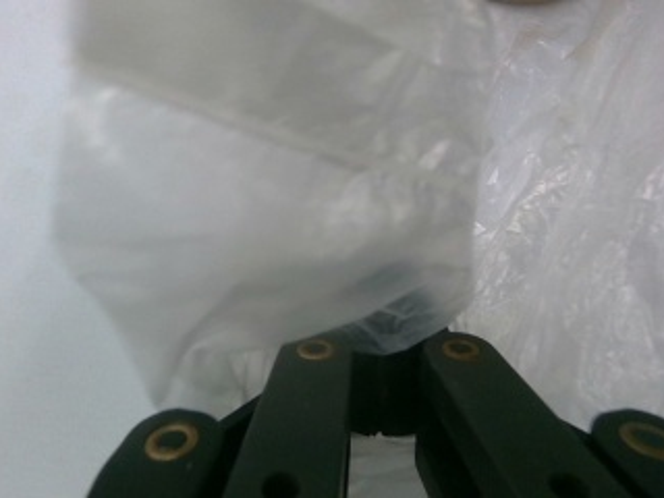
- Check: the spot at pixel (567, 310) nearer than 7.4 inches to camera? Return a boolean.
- true
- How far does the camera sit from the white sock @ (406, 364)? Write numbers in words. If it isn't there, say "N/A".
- N/A
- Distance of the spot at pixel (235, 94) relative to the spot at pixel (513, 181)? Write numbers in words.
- three inches
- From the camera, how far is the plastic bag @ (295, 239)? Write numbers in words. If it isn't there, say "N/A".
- five inches
